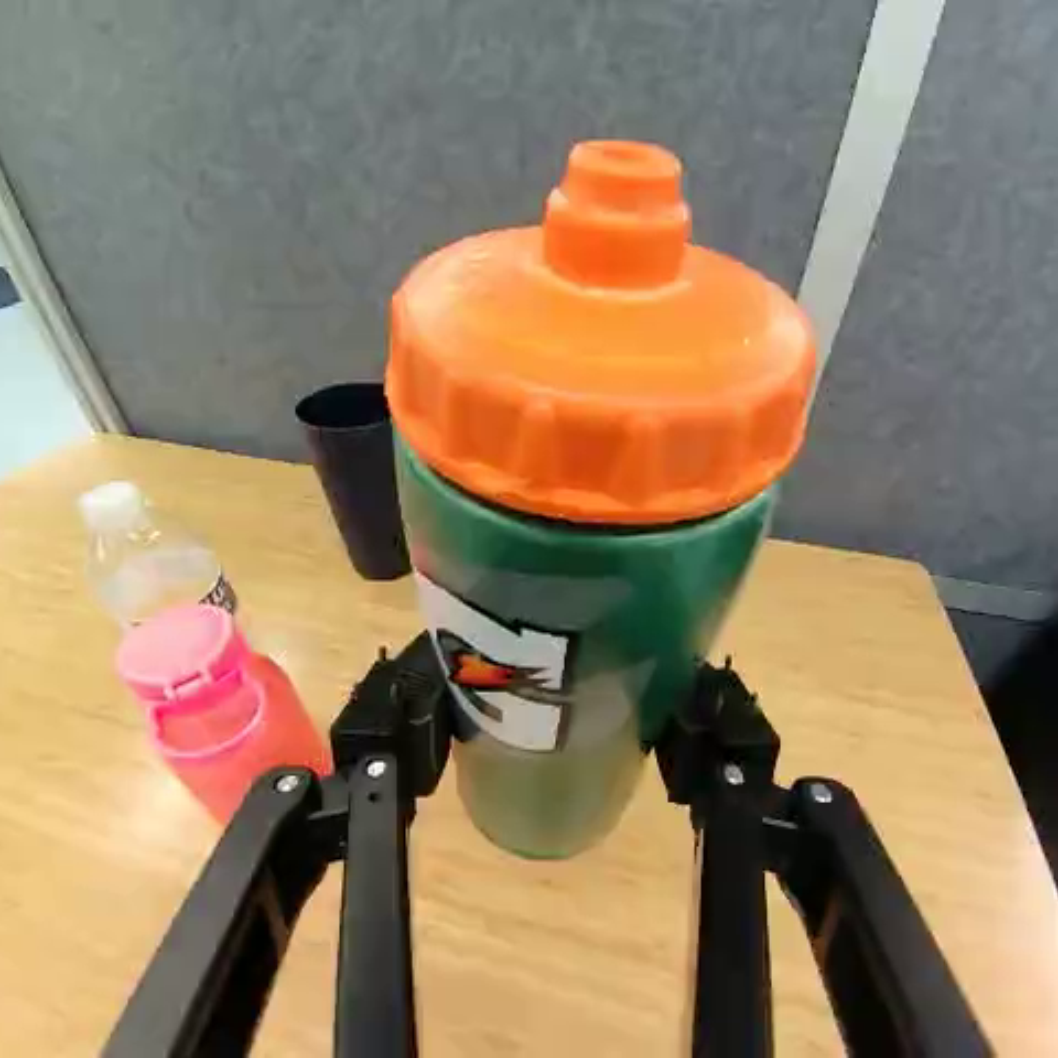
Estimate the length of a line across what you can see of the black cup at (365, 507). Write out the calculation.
Real span ≈ 18.0 cm
Opposite edges: (335, 384), (384, 579)
Apparent span = sqrt((384 - 335)^2 + (579 - 384)^2) = 201 px
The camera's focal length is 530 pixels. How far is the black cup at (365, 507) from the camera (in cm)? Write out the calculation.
Depth = focal length * real span / apparent span = 530 * 18.0 / 201 = 47.5 cm
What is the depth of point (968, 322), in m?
0.43
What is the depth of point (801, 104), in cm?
37.3
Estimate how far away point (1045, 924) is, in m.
0.30
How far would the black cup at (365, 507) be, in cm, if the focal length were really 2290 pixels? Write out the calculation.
Depth = focal length * real span / apparent span = 2290 * 18.0 / 201 = 205.1 cm
